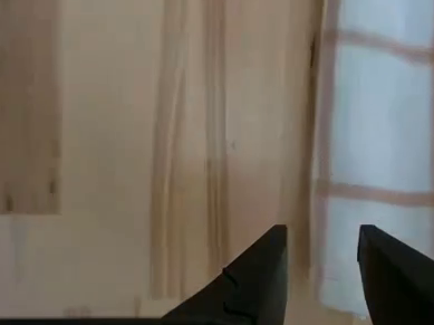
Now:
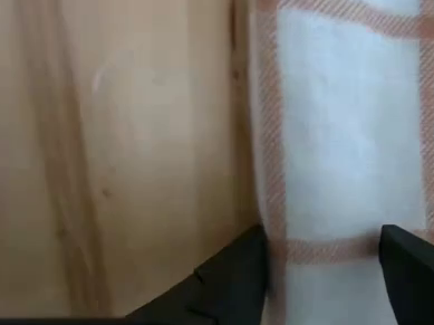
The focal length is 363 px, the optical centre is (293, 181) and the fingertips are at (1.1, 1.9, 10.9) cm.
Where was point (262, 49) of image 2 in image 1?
[325, 70]
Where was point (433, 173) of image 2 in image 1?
out of view
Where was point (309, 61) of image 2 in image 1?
[352, 79]
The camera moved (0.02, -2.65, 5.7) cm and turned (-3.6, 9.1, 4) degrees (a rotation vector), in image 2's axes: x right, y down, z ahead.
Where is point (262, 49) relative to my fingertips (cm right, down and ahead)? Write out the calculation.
Same point in image 1: (325, 70)
Lens distortion: small
With the camera's turn undone = (325, 70) rotated by (3.6, -9.1, -4) degrees = (259, 44)
Shift in y = 44 - 49 = -5 px, too small to triangulate
Depth ≈ 9.3 cm
Right of the camera = (x - centre x) · depth / focal length = (262 - 293) · 9.3 / 363 = -0.8 cm
Down from the camera = (y - centre y) · depth / focal length = (49 - 181) · 9.3 / 363 = -3.4 cm
From the fingertips = (right, down, depth) - fingertips = (-0.8, -3.4, 9.3) - (1.1, 1.9, 10.9) = (-1.9, -5.3, -1.6) cm
Between the fingers? no
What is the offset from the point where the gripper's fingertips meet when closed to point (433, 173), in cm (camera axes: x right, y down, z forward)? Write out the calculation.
Same point in image 1: out of view, so can't triangulate
Depth ≈ 11.7 cm
Right of the camera = (x - centre x) · depth / focal length = (433 - 293) · 11.7 / 363 = 4.5 cm
Down from the camera = (y - centre y) · depth / focal length = (173 - 181) · 11.7 / 363 = -0.3 cm
From the fingertips = (right, down, depth) - fingertips = (4.5, -0.3, 11.7) - (1.1, 1.9, 10.9) = (3.4, -2.2, 0.8) cm
Between the fingers? maybe
